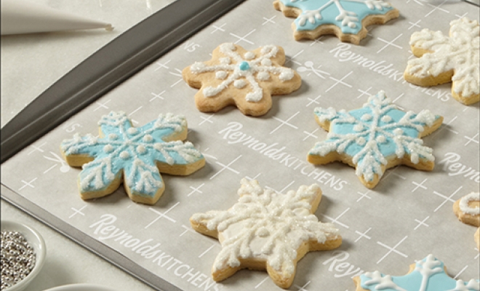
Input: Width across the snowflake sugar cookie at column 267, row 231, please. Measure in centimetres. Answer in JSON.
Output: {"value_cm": 7.8}
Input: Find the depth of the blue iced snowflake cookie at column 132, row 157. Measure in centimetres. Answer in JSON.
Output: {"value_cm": 66.4}
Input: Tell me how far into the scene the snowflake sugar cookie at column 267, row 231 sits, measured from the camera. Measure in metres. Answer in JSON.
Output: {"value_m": 0.620}
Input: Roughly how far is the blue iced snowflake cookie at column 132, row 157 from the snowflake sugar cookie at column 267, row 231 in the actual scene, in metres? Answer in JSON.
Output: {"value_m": 0.102}
